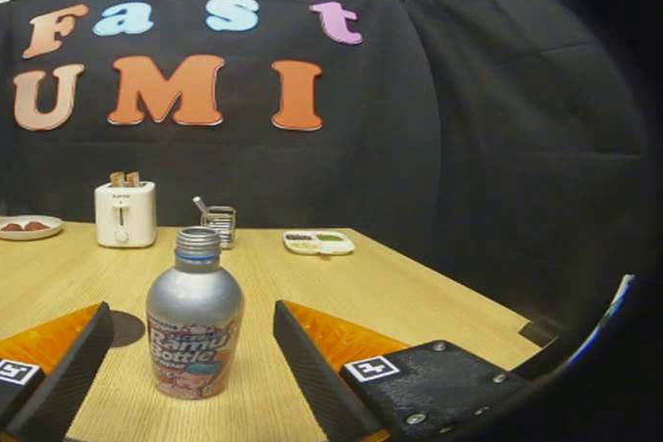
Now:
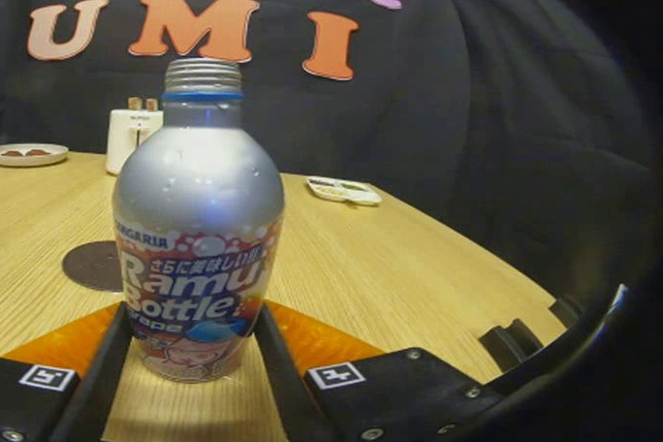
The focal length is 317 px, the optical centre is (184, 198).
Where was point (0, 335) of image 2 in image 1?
hidden
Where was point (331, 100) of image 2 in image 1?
[302, 152]
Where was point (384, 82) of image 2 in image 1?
[352, 126]
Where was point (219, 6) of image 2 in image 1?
[187, 66]
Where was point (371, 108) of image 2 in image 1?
[342, 152]
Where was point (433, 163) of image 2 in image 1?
[410, 195]
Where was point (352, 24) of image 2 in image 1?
[315, 69]
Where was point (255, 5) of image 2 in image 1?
[220, 61]
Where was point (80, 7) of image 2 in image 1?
[59, 73]
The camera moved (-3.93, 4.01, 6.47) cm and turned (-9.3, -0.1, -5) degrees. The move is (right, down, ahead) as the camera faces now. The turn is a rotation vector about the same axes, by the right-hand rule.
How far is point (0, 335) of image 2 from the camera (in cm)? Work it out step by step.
In image 1: hidden, so can't triangulate
Estimated depth: about 15.3 cm
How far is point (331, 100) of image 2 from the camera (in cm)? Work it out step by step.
In image 1: (302, 152)
Lens distortion: too large to triangulate
Estimated depth: about 75.5 cm
